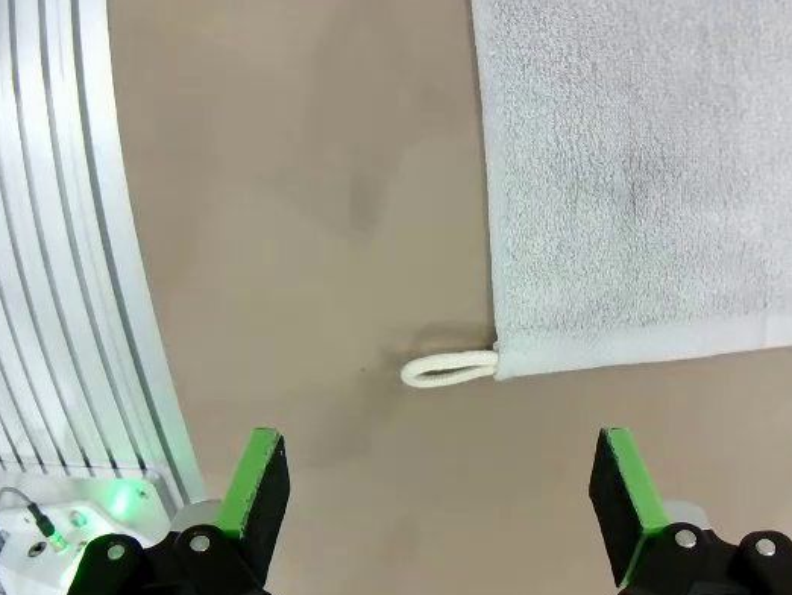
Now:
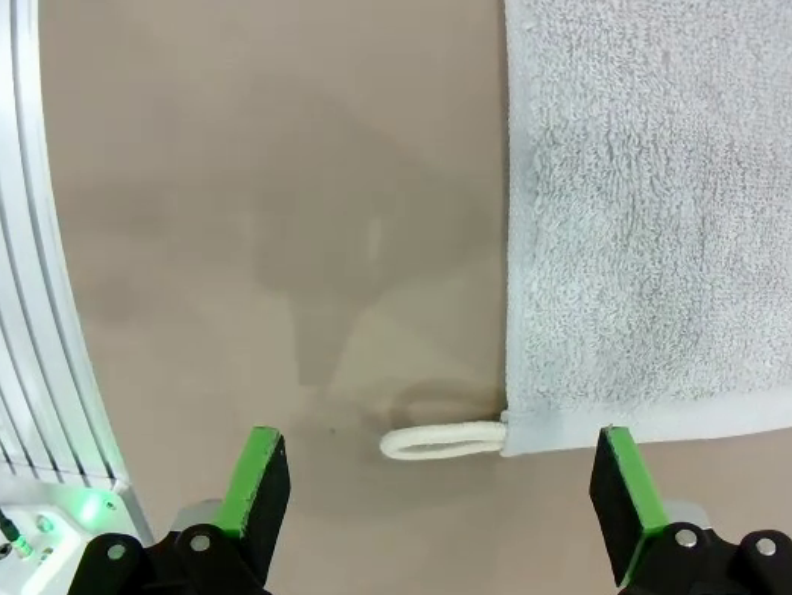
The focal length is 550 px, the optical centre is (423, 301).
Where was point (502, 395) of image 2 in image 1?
[492, 328]
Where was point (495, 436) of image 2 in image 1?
[489, 361]
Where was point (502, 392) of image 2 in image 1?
[492, 326]
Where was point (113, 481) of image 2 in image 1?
[144, 472]
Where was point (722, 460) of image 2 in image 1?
[676, 380]
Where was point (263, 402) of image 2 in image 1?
[307, 348]
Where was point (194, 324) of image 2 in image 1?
[252, 287]
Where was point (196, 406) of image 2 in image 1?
[252, 356]
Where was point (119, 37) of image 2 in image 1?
[188, 69]
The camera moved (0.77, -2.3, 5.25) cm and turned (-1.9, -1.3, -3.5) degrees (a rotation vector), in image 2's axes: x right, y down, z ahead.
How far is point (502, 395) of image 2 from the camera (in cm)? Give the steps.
In image 1: (492, 328)
Lens distortion: small
Without the rotation = (492, 328) rotated by (1.9, 1.3, 3.5) degrees = (503, 314)
Parallax in y = 314 − 395 = -81 px
Pixels from centre = 314 − 301 = 13 px
Depth = (focal length × move down − pixels from centre × move ahead) ÷ parallax = (550 × (-2.3) − 13 × 5.25) ÷ (-81) = (-1265 − 68.25) ÷ (-81) = -1333.25 ÷ (-81) = 16.5 cm
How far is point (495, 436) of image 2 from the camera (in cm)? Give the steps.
In image 1: (489, 361)
Lens distortion: small
Without the rotation = (489, 361) rotated by (1.9, 1.3, 3.5) degrees = (498, 347)
Parallax in y = 347 − 436 = -89 px
Pixels from centre = 347 − 301 = 46 px
Depth = (focal length × move down − pixels from centre × move ahead) ÷ parallax = (550 × (-2.3) − 46 × 5.25) ÷ (-89) = (-1265 − 241.5) ÷ (-89) = -1506.5 ÷ (-89) = 16.9 cm
